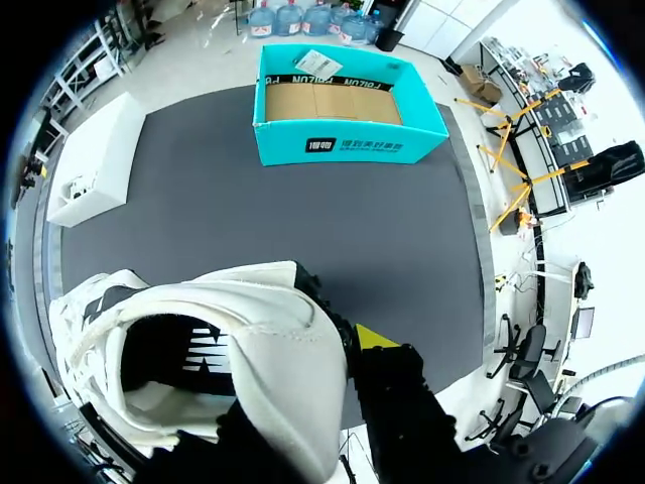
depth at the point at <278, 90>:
0.45 m
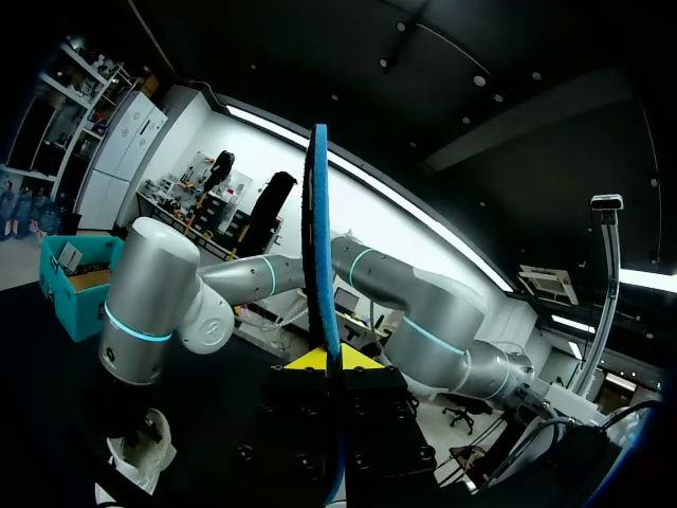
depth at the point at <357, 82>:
2.16 m
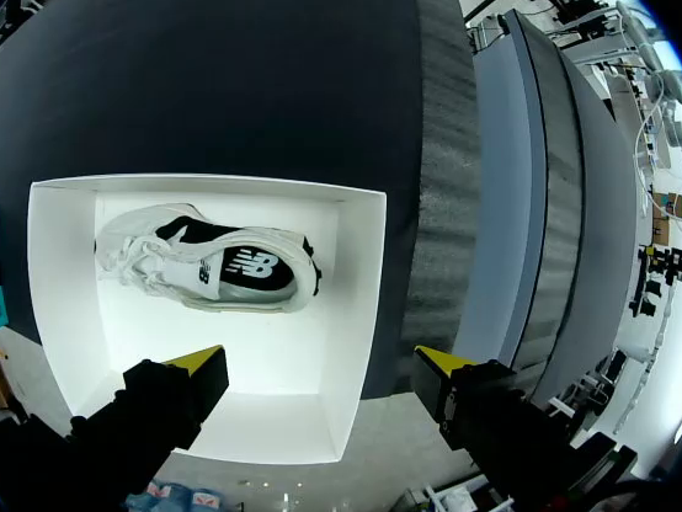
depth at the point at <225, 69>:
0.27 m
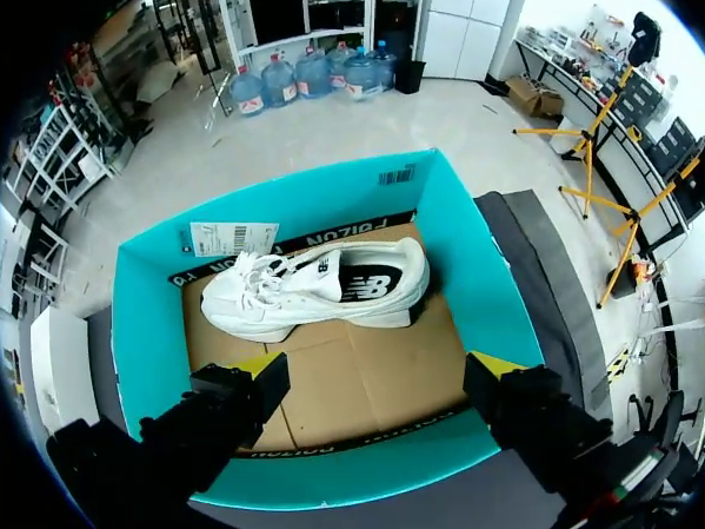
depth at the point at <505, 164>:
1.44 m
